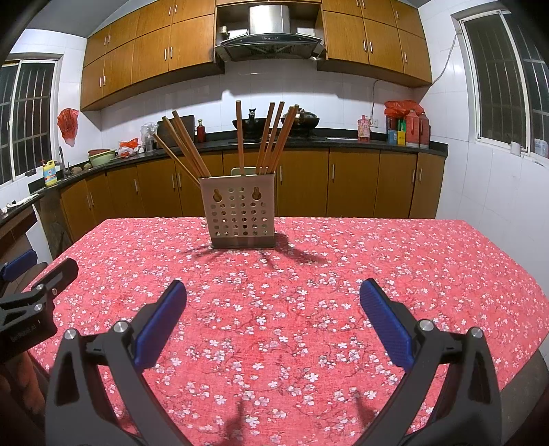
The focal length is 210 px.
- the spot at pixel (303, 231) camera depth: 0.471 metres
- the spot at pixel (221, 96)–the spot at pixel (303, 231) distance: 1.858 metres
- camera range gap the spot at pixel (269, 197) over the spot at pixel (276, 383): 0.201 metres
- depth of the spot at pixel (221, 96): 1.727 metres
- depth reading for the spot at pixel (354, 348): 0.199 metres
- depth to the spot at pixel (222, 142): 1.583 metres
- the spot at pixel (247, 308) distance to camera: 0.268 metres
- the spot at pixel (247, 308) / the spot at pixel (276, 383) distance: 0.117 metres
